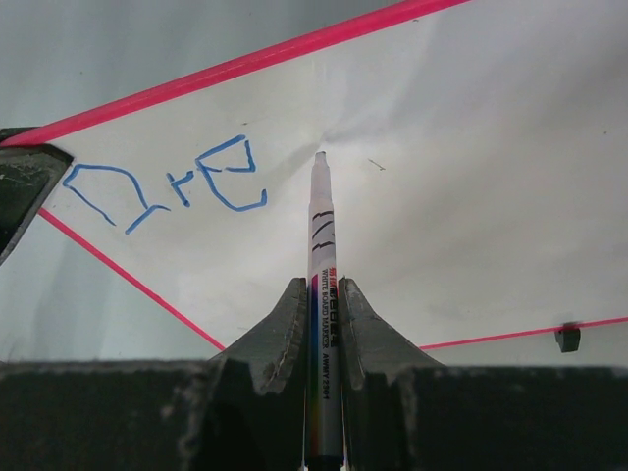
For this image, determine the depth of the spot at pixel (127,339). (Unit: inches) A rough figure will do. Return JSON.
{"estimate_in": 19}

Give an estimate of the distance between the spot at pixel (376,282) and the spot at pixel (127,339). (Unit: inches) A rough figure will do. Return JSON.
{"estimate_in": 13}

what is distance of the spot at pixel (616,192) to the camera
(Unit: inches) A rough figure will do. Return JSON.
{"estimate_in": 9}

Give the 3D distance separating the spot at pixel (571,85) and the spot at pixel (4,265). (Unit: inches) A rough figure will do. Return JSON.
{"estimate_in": 24}

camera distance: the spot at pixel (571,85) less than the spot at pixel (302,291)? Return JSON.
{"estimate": false}

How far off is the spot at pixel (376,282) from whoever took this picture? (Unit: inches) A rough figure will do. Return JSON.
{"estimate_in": 12}

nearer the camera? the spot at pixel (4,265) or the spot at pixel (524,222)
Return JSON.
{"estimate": "spot at pixel (524,222)"}

